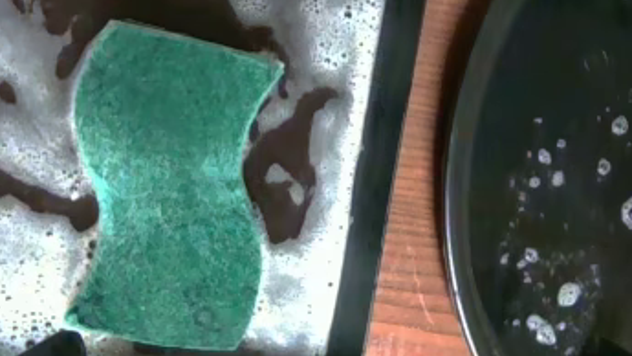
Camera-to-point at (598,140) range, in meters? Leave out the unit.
0.291
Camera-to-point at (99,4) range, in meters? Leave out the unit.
0.227
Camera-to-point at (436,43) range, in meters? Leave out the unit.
0.270
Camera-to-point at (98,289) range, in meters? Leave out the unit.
0.223
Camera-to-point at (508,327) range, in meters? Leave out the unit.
0.291
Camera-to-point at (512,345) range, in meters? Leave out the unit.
0.293
